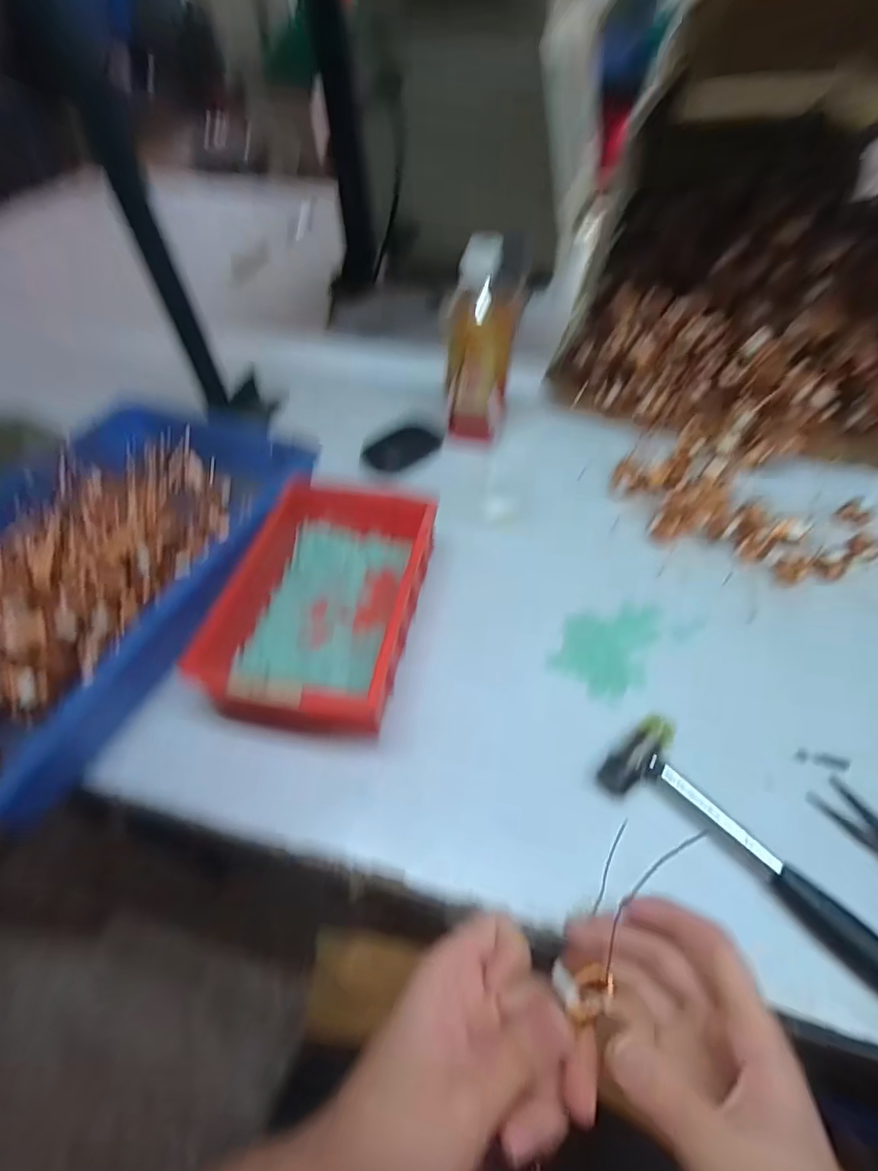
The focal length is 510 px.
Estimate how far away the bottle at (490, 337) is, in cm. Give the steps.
Endpoints: (501, 234), (460, 440)
Real size ≈ 20.7 cm
Size in the image = sqrt((501 - 460)^2 + (440 - 234)^2) = 210 px
Distance = focal length * real size / size in the image = 510 * 20.7 / 210 = 50.3 cm
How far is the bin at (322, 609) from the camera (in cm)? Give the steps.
Endpoints: (342, 485), (271, 725)
Real size ≈ 19.5 cm
Size in the image = sqrt((342 - 271)^2 + (725 - 485)^2) = 250 px
Distance = focal length * real size / size in the image = 510 * 19.5 / 250 = 39.8 cm
